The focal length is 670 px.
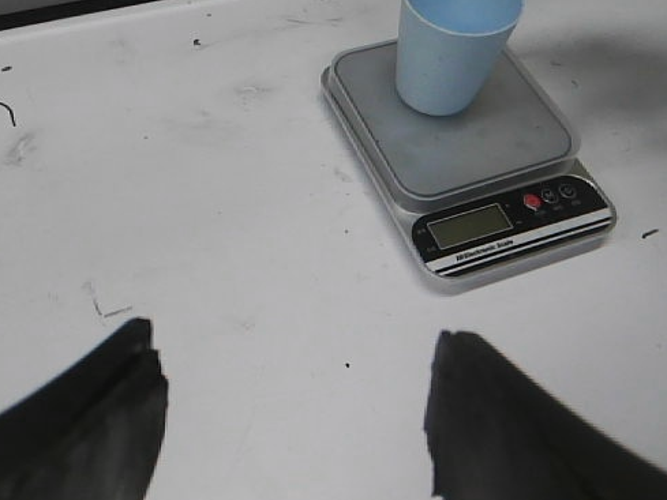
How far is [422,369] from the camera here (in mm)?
407

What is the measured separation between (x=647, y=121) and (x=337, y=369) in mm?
331

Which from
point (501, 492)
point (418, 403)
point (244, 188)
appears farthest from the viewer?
point (244, 188)

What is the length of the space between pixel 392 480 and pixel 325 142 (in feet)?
0.794

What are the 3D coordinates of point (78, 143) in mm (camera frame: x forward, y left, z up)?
(473, 183, 76)

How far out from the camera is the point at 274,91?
20.43 inches

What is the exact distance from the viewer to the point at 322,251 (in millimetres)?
445

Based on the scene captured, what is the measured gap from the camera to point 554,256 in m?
0.456

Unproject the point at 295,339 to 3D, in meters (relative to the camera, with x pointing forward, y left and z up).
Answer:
(0.409, 0.023, -0.055)

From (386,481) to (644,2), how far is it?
507 millimetres

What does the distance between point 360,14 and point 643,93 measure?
244 millimetres

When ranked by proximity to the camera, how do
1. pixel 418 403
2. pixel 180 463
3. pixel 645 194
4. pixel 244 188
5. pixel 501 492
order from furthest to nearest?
1. pixel 645 194
2. pixel 244 188
3. pixel 418 403
4. pixel 180 463
5. pixel 501 492

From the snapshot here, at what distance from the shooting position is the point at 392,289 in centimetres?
43.5

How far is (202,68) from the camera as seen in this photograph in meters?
0.525

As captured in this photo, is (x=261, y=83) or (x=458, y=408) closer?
(x=458, y=408)

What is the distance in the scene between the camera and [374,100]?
0.471 m

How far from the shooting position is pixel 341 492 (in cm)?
36.6

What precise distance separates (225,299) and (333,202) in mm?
105

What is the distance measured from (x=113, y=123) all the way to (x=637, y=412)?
397mm

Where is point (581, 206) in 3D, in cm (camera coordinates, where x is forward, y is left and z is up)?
(46.0, -16.8, 3.0)

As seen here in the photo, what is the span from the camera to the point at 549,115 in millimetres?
481

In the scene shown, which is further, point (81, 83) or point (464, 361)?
point (81, 83)

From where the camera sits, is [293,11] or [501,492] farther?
[293,11]
